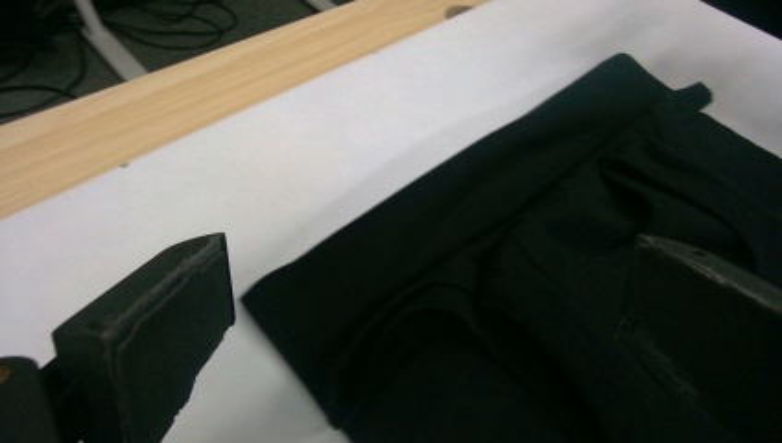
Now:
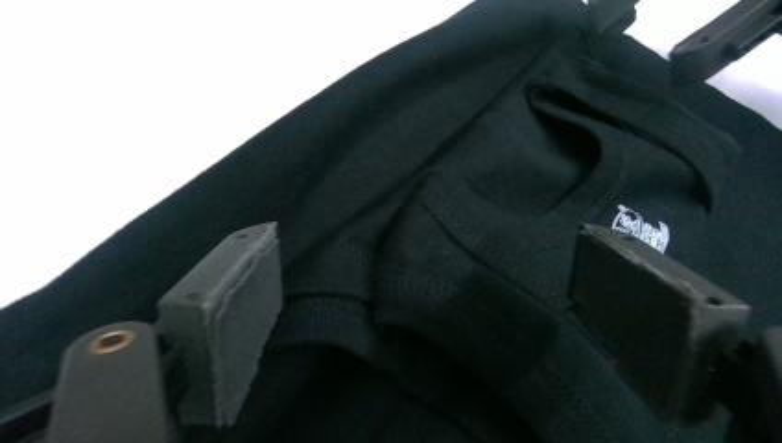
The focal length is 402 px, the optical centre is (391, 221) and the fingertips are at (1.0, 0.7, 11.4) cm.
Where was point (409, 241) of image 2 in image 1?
[503, 259]
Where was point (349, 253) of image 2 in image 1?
[465, 263]
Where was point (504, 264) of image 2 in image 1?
[566, 281]
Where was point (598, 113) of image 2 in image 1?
[657, 186]
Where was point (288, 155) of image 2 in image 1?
[427, 200]
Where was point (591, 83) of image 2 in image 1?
[655, 162]
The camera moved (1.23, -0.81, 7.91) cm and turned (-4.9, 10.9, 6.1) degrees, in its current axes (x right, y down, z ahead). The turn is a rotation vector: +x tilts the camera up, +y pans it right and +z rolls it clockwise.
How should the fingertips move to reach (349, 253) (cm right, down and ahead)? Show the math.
Same point in image 1: (465, 263)
Lens distortion: small
Corrected for the turn = (465, 263) rotated by (4.9, -10.9, -6.1) degrees = (390, 224)
Shift in x = 390 - 349 = 41 px
Pixels from centre = 390 - 391 = -1 px
Depth = (focal length · move right - pixels from centre · move ahead) / shift = (402 · 1.23 - (-1) · 7.91) / 41 = (494.46 - (-7.91)) / 41 = 502.37 / 41 = 12.3 cm
Right of the camera = (x - centre x) · depth / focal length = (349 - 391) · 12.3 / 402 = -1.3 cm
Down from the camera = (y - centre y) · depth / focal length = (253 - 221) · 12.3 / 402 = 1.0 cm
Offset = (right, down, depth) - fingertips = (-1.3, 1.0, 12.3) - (1.0, 0.7, 11.4) = (-2.3, 0.3, 0.9) cm
Between the fingers? maybe
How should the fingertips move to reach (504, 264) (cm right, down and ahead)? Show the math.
Same point in image 1: (566, 281)
Lens distortion: small
Corrected for the turn = (566, 281) rotated by (4.9, -10.9, -6.1) degrees = (483, 230)
Shift in y = 230 - 264 = -34 px
Pixels from centre = 230 - 221 = 9 px
Depth = (focal length · move down - pixels from centre · move ahead) / shift = (402 · (-0.81) - 9 · 7.91) / (-34) = (-325.62 - 71.19) / (-34) = -396.81 / (-34) = 11.7 cm
Right of the camera = (x - centre x) · depth / focal length = (504 - 391) · 11.7 / 402 = 3.3 cm
Down from the camera = (y - centre y) · depth / focal length = (264 - 221) · 11.7 / 402 = 1.3 cm
Offset = (right, down, depth) - fingertips = (3.3, 1.3, 11.7) - (1.0, 0.7, 11.4) = (2.3, 0.6, 0.3) cm
Between the fingers? maybe
